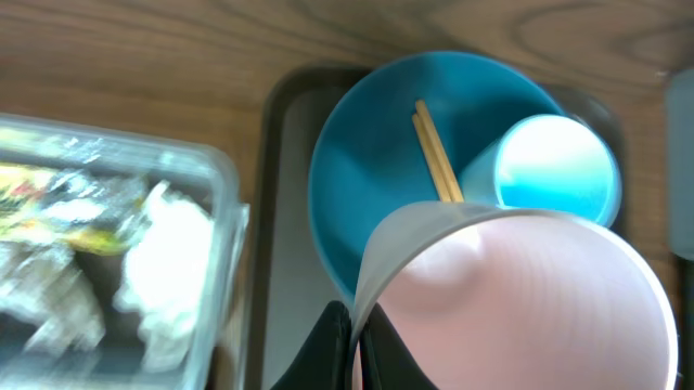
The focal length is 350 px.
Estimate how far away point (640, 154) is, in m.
0.31
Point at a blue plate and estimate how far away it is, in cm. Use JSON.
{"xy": [370, 178], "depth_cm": 27.5}
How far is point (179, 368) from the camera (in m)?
0.24
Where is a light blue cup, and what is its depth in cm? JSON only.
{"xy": [548, 169], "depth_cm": 23.5}
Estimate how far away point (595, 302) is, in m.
0.11
